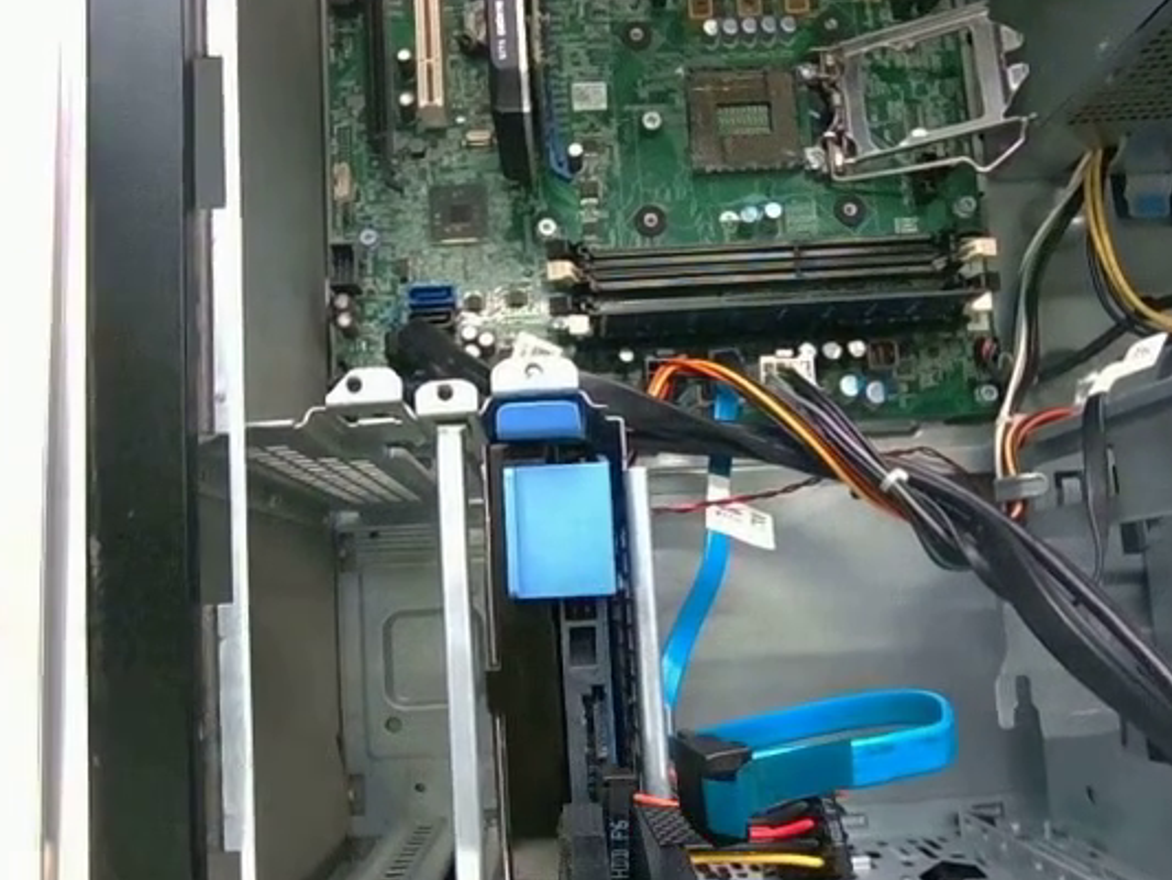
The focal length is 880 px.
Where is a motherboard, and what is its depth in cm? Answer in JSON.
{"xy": [748, 150], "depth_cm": 33.1}
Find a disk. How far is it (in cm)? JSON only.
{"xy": [553, 524], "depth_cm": 17.6}
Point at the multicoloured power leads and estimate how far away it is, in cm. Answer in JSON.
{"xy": [788, 830], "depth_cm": 17.5}
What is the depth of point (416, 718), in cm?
33.0
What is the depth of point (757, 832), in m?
0.174
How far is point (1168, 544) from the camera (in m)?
0.238
